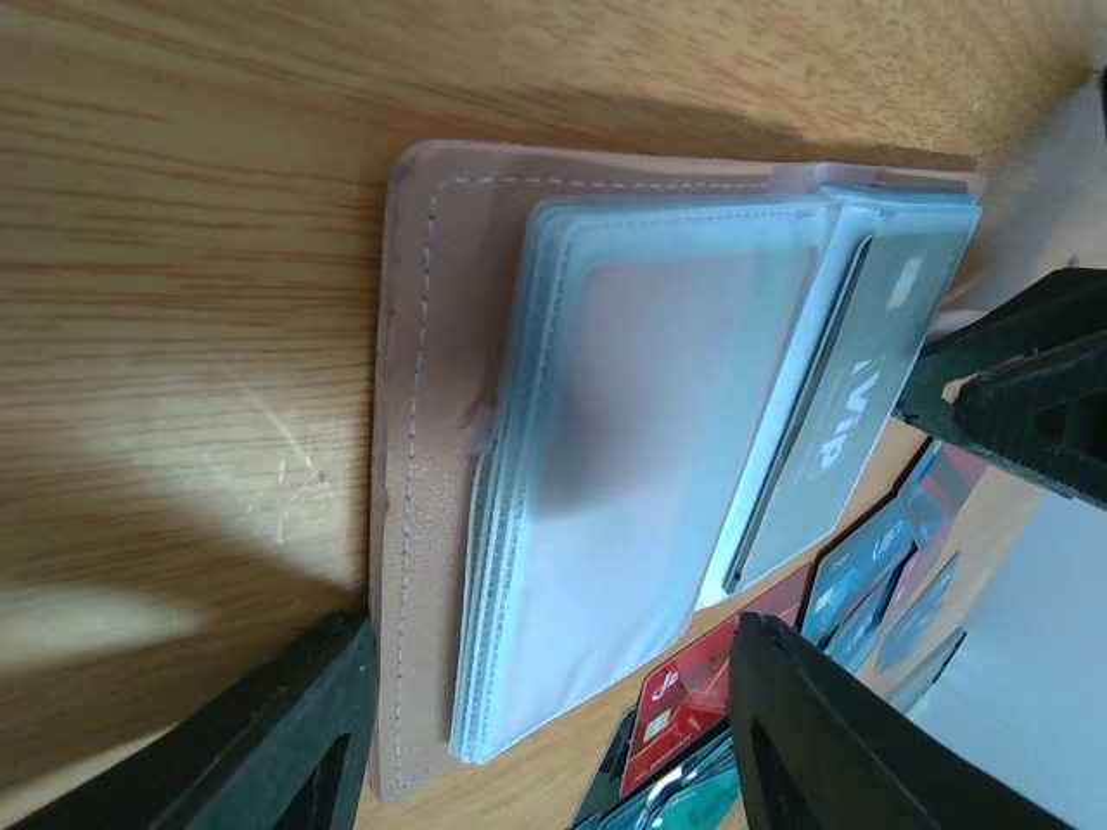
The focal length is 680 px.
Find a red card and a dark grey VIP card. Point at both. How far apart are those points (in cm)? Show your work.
Red card: pixel (685, 692), depth: about 20.3 cm
Dark grey VIP card: pixel (905, 268), depth: about 13.6 cm
Gap across the image: about 11.8 cm
Depth gap = 20.3 - 13.6 = 6.7 cm
Distance = sqrt(gap across the image^2 + depth gap^2) = sqrt(11.8^2 + 6.7^2) = 13.6 cm
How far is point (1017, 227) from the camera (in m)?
0.21
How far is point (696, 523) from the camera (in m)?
0.13
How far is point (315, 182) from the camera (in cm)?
6.4
